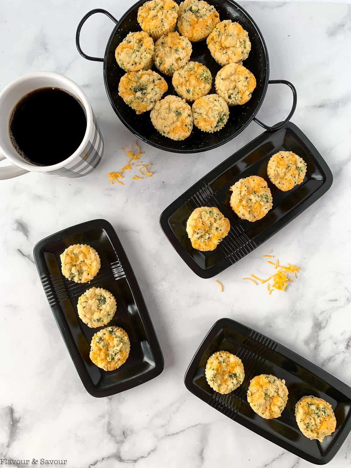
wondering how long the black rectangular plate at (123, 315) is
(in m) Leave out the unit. 0.179
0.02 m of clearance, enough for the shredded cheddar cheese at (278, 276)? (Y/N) N.
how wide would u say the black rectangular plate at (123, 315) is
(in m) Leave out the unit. 0.094
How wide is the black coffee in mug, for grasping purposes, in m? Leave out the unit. 0.075
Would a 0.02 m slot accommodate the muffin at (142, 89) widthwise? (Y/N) N.
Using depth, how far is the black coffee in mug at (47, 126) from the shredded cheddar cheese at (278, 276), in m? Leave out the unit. 0.285
